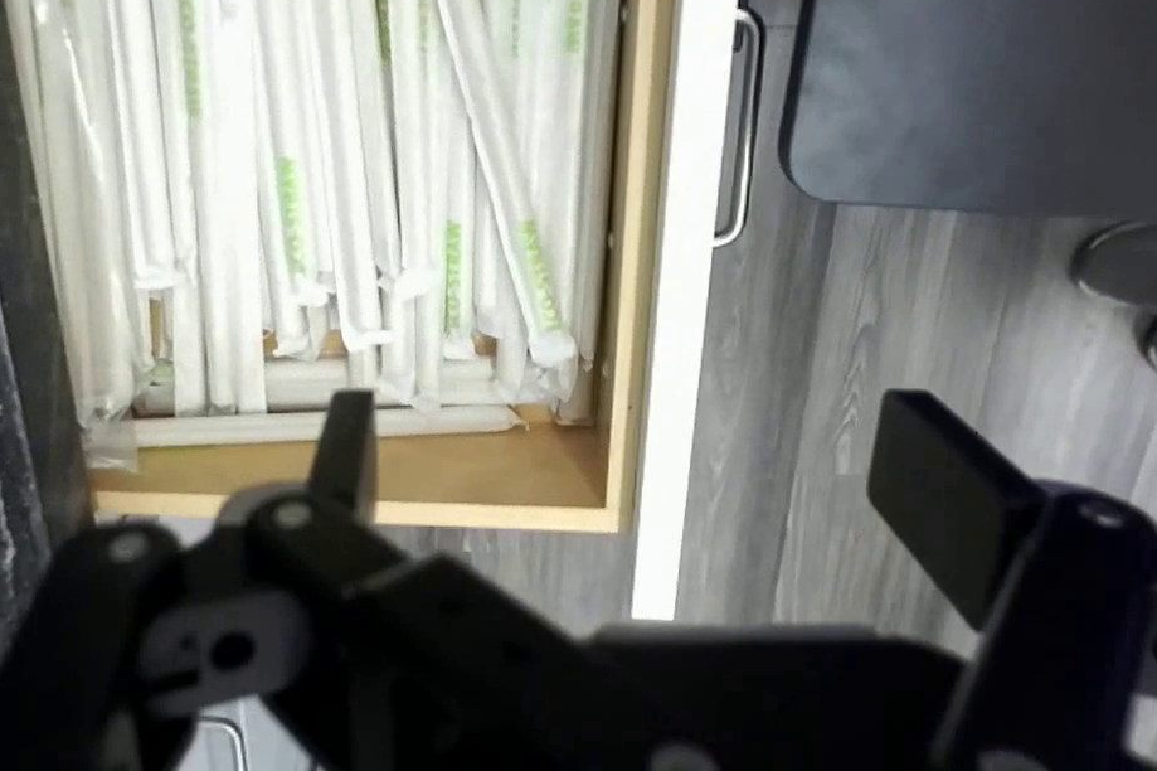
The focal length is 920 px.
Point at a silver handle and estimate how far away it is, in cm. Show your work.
Location: (739, 205)
Endpoints: (729, 244), (753, 16)
Span in pixels = sqrt((753 - 729)^2 + (244 - 16)^2) = 229 px
True span ≈ 10.2 cm
Distance from the camera = focal length * true span / span in pixels = 920 * 10.2 / 229 = 41.0 cm
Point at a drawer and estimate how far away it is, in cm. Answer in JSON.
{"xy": [544, 476], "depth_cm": 45.6}
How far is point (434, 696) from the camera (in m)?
0.09
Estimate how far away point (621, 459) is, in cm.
41.6
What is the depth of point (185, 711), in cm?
11.2
